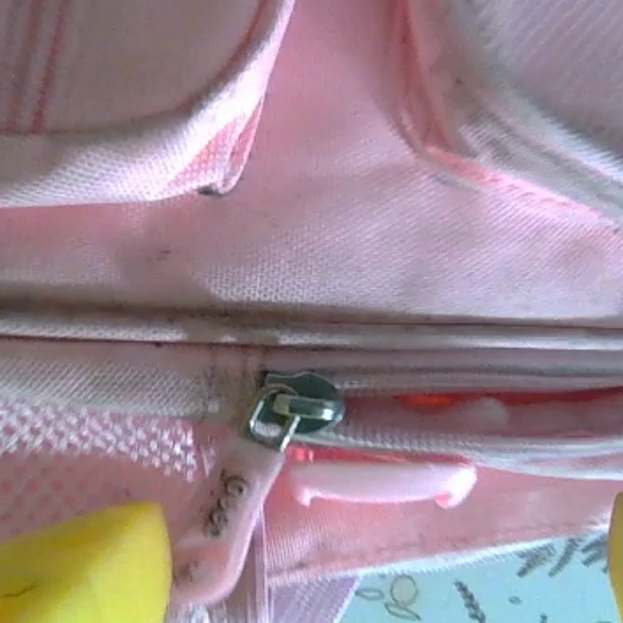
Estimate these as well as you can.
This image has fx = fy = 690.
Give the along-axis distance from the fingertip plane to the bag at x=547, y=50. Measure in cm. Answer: Approx. 4.5 cm
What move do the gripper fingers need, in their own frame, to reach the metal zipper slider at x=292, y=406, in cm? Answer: 1.5 cm left; 0.6 cm up; 2.0 cm forward
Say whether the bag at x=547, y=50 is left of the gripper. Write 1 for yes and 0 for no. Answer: 0
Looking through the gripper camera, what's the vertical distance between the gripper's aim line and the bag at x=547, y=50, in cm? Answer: 5.7 cm up
